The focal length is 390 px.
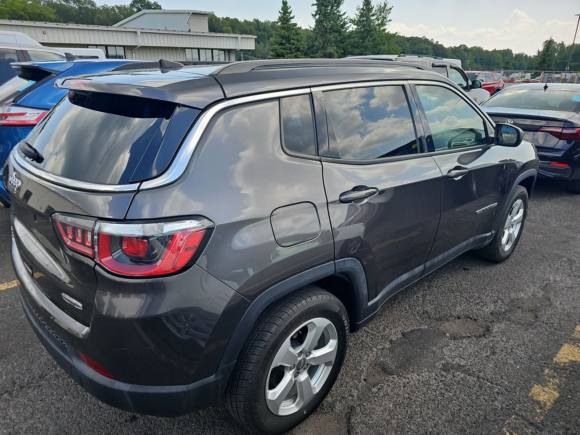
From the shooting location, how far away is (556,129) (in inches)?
226

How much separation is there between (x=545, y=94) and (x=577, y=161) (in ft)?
5.73

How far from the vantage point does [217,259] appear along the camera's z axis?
1.54m

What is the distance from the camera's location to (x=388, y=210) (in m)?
2.26

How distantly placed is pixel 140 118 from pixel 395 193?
1431 millimetres

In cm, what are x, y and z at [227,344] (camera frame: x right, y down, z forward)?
(-26, 53, 164)

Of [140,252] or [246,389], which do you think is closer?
[140,252]

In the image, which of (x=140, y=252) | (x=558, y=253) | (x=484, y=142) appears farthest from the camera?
(x=558, y=253)

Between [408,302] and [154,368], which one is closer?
[154,368]

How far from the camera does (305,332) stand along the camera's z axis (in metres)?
2.04

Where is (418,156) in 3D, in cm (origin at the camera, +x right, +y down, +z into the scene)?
(83, -40, 256)

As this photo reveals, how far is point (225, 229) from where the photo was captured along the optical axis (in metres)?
1.56

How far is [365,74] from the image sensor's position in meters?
2.36

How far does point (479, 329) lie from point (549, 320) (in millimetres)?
611

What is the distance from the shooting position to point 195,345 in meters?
1.56

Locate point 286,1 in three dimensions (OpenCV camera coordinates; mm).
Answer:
(-440, -24930, 45625)

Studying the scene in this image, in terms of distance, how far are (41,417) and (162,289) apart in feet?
4.30

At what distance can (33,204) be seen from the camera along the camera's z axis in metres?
1.77

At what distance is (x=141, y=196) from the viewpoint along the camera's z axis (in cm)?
147

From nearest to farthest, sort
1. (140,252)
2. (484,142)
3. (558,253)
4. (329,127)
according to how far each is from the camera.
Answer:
(140,252), (329,127), (484,142), (558,253)

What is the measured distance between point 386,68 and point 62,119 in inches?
75.6

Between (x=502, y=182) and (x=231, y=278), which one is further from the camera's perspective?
(x=502, y=182)

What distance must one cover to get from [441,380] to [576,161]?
497 cm
